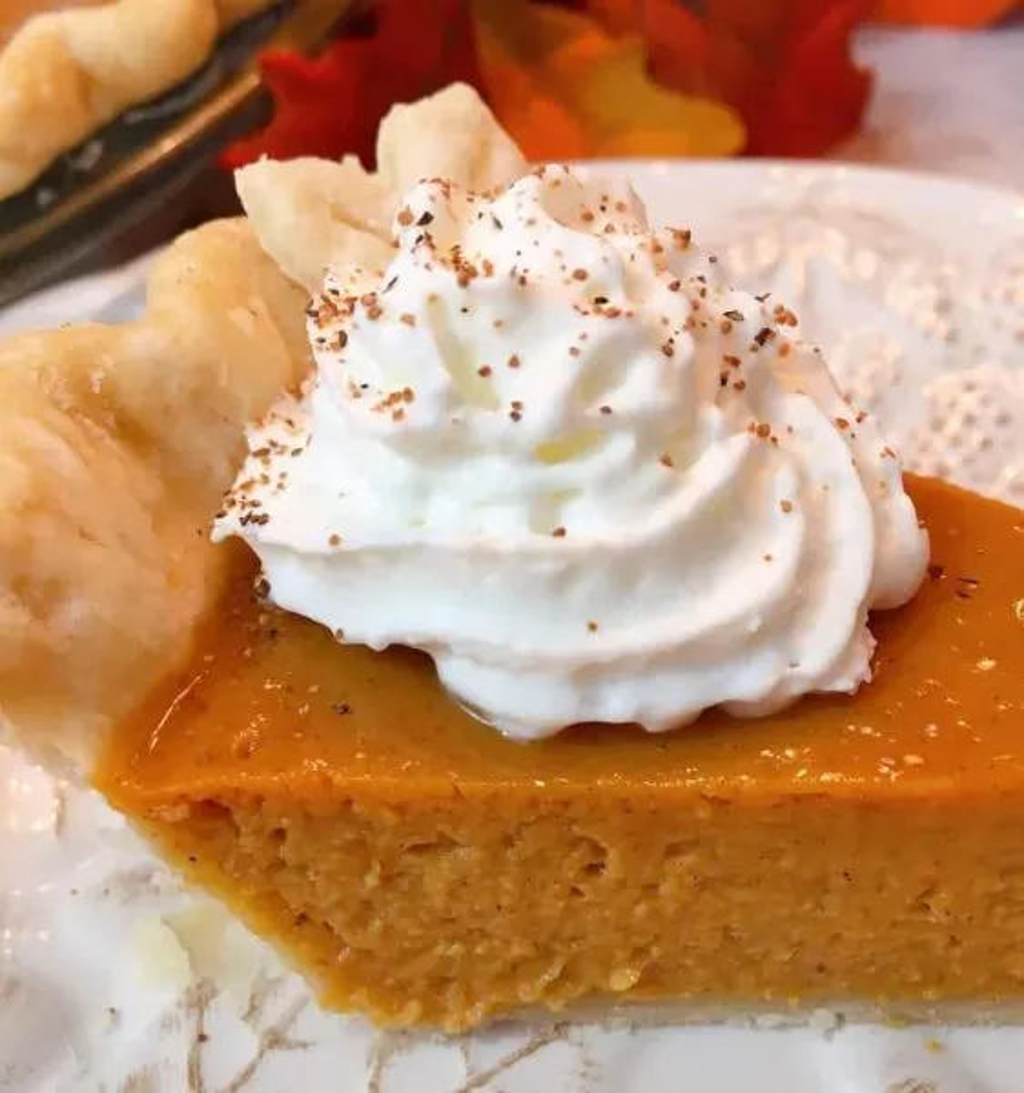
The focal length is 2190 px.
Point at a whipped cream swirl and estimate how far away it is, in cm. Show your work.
Location: (576, 469)
Edges: (314, 376), (915, 589)
Apparent span = √((915 - 314)² + (589 - 376)²) = 638 px
Actual span ≈ 5.2 cm
Depth = focal length × actual span / apparent span = 2190 × 5.2 / 638 = 17.8 cm
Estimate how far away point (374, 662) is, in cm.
18.7
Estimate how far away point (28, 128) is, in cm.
24.9
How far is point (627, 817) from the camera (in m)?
0.181
